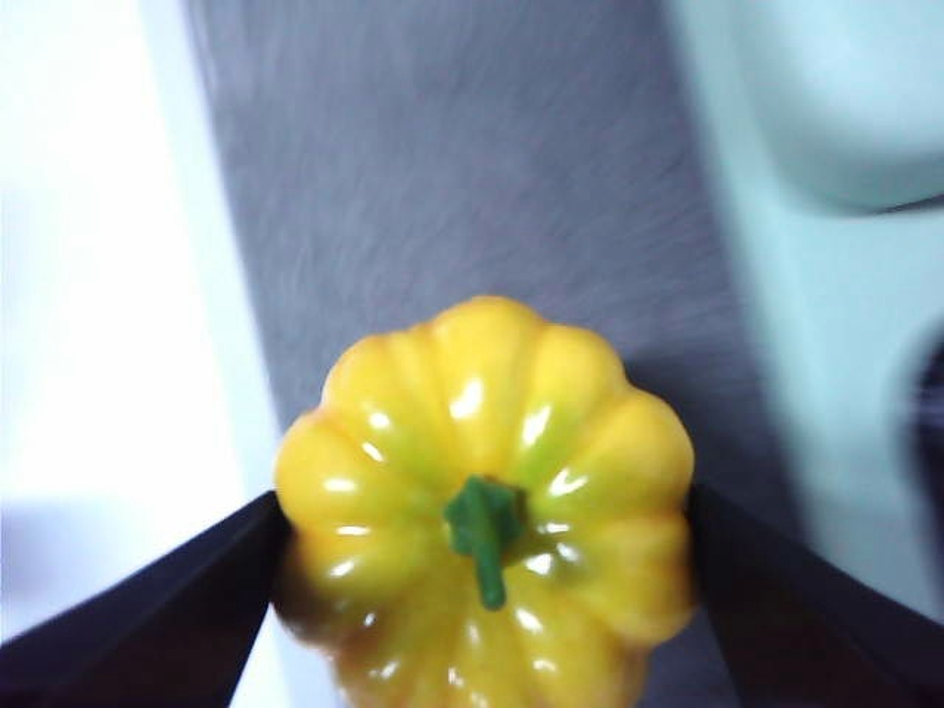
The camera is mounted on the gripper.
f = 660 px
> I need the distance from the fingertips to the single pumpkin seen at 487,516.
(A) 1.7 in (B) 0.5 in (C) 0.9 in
C
